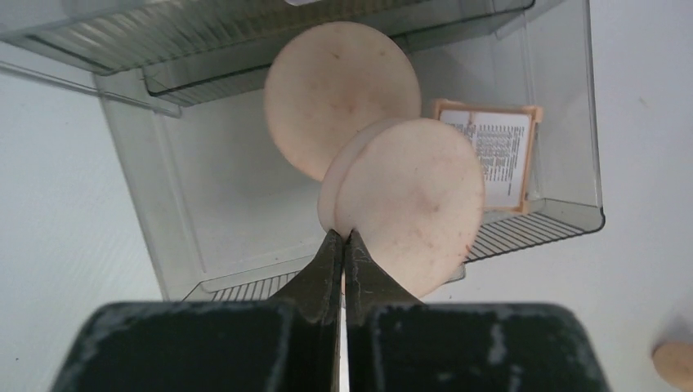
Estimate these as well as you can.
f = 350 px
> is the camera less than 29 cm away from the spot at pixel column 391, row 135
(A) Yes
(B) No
(A) Yes
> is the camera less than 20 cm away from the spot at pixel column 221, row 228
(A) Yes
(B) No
(B) No
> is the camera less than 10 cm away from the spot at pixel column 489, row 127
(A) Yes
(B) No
(B) No
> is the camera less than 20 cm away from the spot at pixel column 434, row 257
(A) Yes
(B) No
(A) Yes
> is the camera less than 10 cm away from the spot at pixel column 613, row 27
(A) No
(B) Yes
(A) No
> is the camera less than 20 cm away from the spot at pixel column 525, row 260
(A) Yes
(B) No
(B) No
